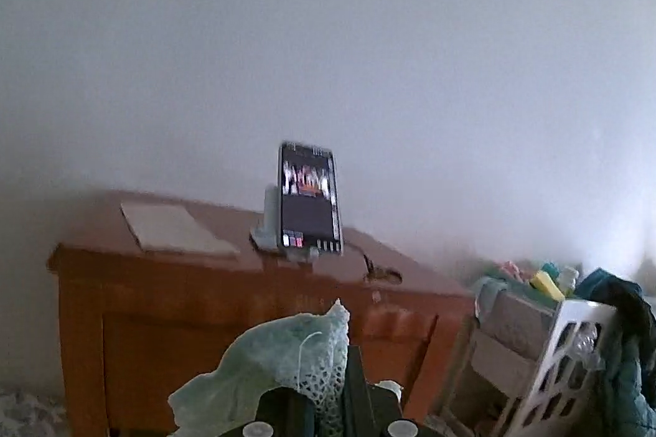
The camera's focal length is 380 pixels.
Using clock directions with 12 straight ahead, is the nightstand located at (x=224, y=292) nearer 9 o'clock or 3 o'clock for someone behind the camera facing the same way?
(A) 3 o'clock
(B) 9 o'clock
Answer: B
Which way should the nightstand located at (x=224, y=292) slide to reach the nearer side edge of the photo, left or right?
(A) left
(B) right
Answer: A
